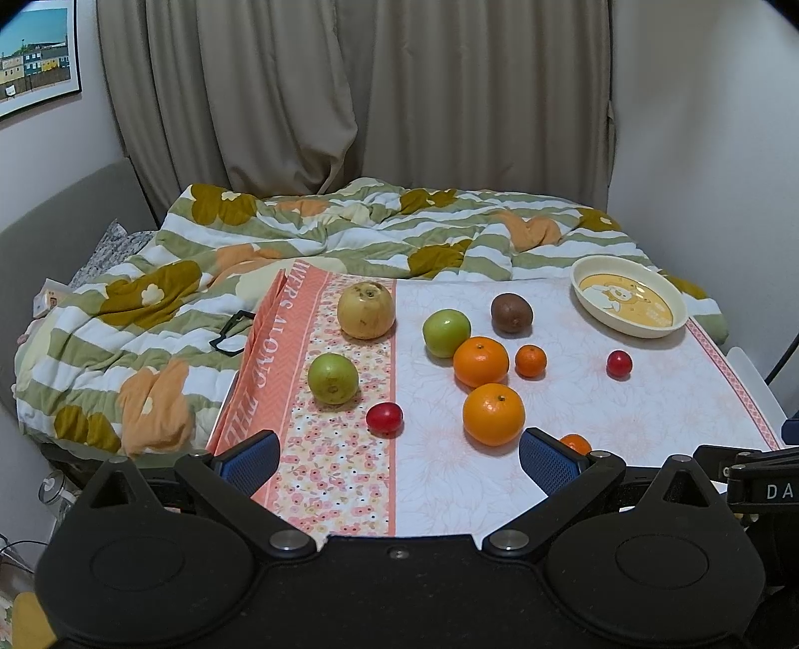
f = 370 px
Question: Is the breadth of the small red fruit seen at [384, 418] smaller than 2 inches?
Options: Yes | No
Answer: Yes

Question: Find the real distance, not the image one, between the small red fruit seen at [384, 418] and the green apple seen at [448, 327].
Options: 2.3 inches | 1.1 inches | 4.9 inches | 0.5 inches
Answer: 4.9 inches

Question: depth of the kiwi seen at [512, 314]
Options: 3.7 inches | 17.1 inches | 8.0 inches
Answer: 17.1 inches

